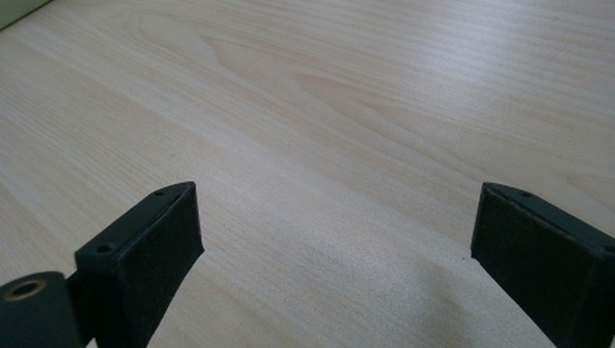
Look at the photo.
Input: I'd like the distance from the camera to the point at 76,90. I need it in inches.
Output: About 8.3 in.
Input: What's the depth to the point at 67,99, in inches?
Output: About 8.2 in.
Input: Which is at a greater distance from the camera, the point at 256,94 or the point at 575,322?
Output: The point at 256,94.
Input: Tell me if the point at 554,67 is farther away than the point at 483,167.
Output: Yes.
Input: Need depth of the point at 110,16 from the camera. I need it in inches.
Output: About 10.2 in.
